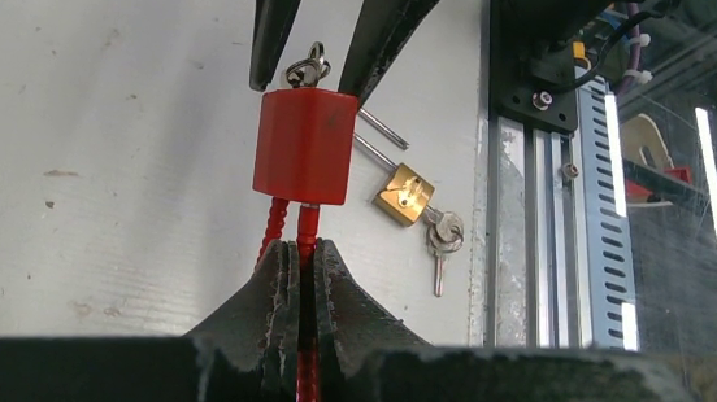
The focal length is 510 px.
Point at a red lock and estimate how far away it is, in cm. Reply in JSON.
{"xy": [305, 123], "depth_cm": 13.4}
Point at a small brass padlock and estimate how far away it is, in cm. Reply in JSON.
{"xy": [407, 192], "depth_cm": 29.6}
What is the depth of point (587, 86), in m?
0.403
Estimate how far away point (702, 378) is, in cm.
33.0
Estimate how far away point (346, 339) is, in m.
0.077
